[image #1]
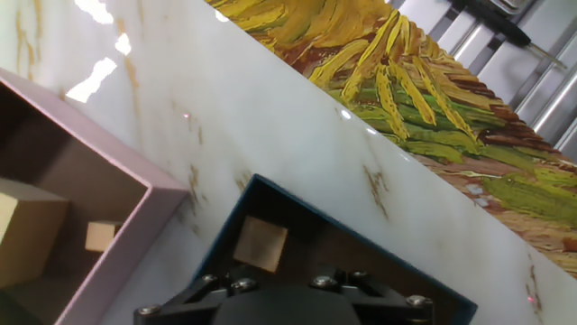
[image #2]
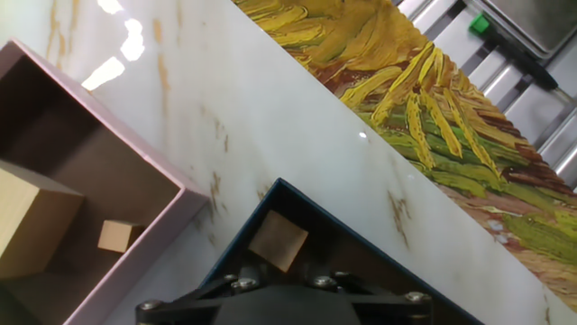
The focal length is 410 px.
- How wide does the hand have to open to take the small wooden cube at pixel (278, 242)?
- Approximately 3.2 centimeters.
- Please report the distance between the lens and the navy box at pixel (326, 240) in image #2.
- Approximately 29.9 centimeters.
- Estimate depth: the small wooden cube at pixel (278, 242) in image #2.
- Approximately 28.9 centimeters.
